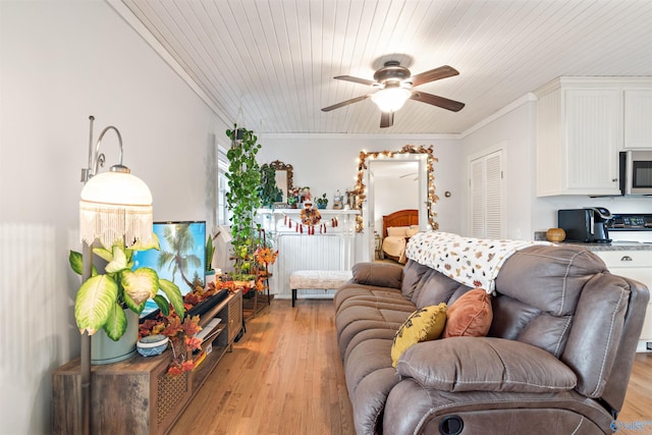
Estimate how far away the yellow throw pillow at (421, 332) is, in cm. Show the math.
Edges: (390, 348), (447, 310)
Actual span ~ 32.0 cm
Span in pixels = sqrt((447 - 390)**2 + (348 - 310)**2) = 69 px
Focal length ~ 310 px
Distance from the camera = focal length * actual span / span in pixels = 310 * 32.0 / 69 = 143.8 cm
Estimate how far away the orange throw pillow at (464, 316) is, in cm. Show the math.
Edges: (446, 313), (492, 313)
Actual span ~ 21.1 cm
Span in pixels = 492 - 446 = 46 px
Distance from the camera = focal length * actual span / span in pixels = 310 * 21.1 / 46 = 142.2 cm
